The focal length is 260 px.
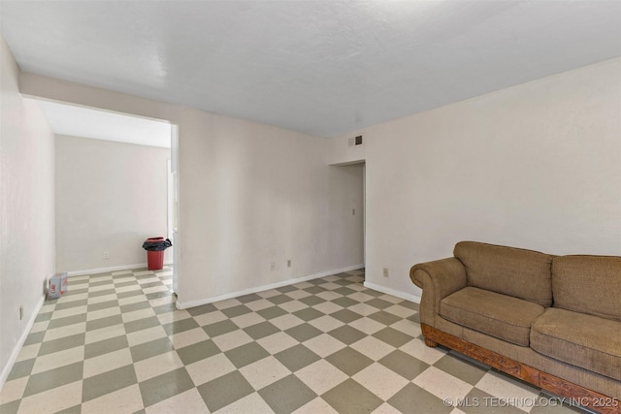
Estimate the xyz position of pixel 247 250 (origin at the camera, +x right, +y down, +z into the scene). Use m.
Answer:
(-0.94, 0.65, 3.94)

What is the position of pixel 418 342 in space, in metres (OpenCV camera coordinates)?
(1.03, 1.30, 2.52)

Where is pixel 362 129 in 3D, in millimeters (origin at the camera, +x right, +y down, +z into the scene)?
(842, -1260, 4277)

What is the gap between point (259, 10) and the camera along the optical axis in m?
1.63

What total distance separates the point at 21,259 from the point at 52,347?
93cm

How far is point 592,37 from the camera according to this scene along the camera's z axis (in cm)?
191

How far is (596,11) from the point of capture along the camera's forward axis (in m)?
1.65

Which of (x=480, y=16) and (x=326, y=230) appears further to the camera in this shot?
(x=326, y=230)

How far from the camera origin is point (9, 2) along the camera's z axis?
62.5 inches

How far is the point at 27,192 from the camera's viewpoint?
2893 mm

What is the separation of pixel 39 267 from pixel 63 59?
9.09 ft

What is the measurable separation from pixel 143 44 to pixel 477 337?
11.3 feet

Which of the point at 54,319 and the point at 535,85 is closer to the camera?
the point at 535,85

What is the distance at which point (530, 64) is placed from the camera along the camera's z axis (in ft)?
7.45

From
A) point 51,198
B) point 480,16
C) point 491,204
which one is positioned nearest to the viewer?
point 480,16

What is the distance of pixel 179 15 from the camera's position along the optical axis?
1671mm

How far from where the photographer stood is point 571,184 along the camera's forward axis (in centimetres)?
238

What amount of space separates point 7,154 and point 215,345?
7.85 feet

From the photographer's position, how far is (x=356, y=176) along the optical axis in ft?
17.5

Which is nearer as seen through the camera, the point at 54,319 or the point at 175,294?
the point at 54,319

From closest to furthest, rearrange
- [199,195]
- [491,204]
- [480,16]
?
[480,16]
[491,204]
[199,195]

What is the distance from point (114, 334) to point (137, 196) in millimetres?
3540

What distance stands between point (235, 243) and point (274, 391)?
88.5 inches
